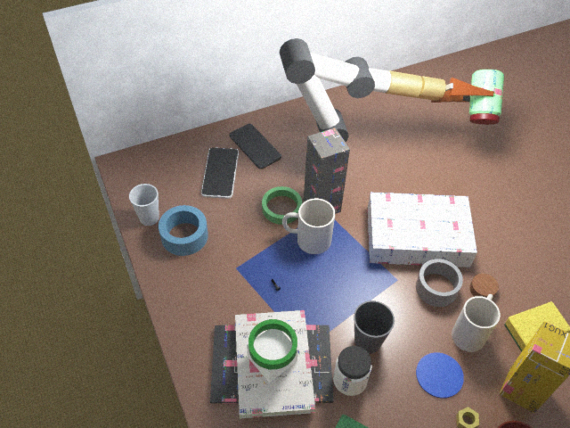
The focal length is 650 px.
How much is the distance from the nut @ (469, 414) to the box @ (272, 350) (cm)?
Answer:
40 cm
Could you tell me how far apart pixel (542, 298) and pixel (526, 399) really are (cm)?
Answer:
27 cm
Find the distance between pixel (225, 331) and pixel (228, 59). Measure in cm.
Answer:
67 cm
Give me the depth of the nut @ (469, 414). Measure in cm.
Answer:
127 cm
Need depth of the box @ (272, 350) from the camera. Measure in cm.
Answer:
126 cm
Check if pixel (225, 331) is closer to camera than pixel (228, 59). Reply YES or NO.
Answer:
YES
